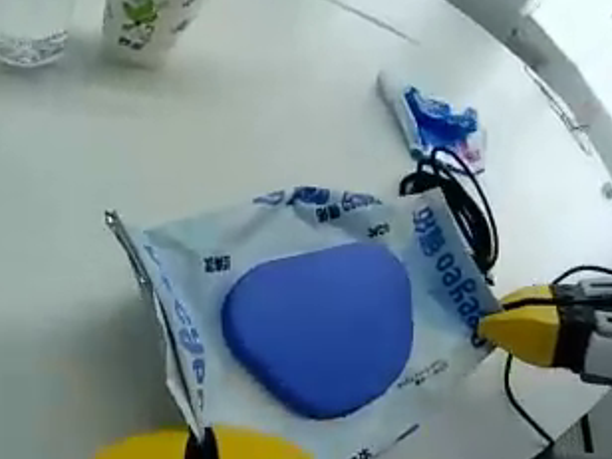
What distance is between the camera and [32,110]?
18.5 cm

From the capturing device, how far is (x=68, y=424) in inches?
4.90

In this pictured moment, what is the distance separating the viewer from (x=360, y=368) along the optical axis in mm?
180

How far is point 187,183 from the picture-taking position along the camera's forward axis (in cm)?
21.6

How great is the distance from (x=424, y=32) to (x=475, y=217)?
49.2 cm

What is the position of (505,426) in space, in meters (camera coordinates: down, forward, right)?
(0.139, 0.262, 0.157)

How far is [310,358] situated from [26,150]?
167mm

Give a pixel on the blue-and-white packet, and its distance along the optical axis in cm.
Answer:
(320, 318), 17.8 cm

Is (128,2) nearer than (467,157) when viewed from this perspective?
Yes

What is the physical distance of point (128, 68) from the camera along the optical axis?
24.0cm

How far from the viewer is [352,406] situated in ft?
0.561

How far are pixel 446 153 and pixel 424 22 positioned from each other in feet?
1.707

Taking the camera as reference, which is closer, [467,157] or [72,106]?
[72,106]

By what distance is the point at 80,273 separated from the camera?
158mm

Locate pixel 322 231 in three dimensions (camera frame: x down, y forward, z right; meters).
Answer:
(0.001, 0.210, 0.009)

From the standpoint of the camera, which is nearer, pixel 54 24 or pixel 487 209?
pixel 54 24

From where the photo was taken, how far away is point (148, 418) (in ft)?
0.470

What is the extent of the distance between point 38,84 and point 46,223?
98 millimetres
